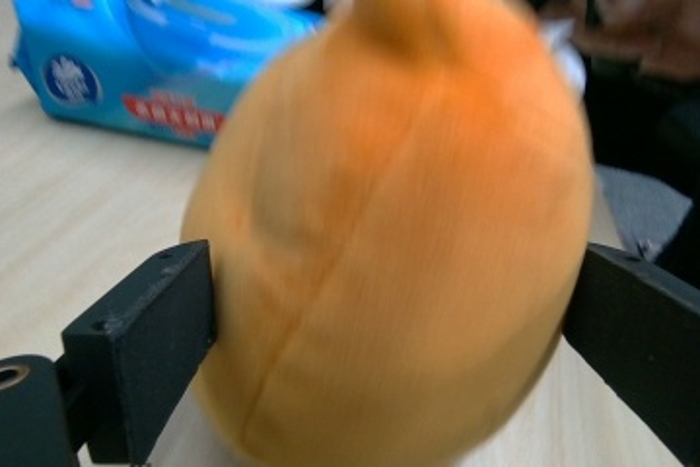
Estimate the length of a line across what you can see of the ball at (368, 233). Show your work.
Real span: about 9.5 cm
Edges: (181, 233), (588, 233)
Span in pixels = 588 - 181 = 407 px
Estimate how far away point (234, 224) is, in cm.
8.9
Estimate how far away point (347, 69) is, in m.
0.07
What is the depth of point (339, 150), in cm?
7.2
